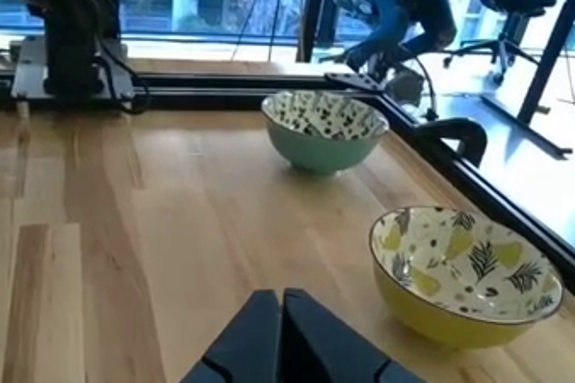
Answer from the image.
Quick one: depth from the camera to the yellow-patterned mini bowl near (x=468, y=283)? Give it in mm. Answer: about 393 mm
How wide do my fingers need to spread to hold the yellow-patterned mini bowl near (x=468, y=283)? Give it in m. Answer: about 0.119 m
